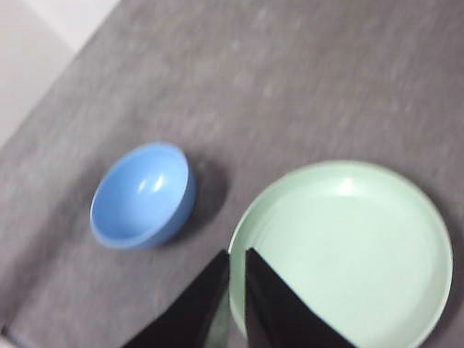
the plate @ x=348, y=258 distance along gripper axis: 219 mm.
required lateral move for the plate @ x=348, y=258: Right.
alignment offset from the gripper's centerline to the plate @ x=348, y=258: 103 mm right; 146 mm down.
